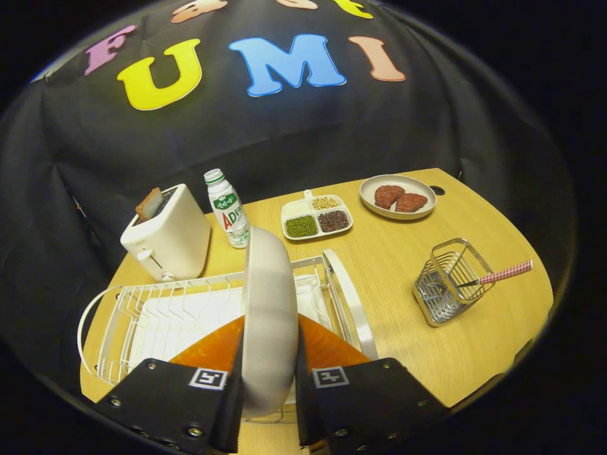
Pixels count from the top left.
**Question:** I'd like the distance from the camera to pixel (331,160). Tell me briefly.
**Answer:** Estimated at 715 millimeters.

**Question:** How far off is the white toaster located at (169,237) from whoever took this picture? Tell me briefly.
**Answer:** Close to 313 millimeters.

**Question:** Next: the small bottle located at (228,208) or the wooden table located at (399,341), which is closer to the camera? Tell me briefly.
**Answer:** the wooden table

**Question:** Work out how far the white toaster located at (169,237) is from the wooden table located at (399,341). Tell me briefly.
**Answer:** Approximately 413 millimeters.

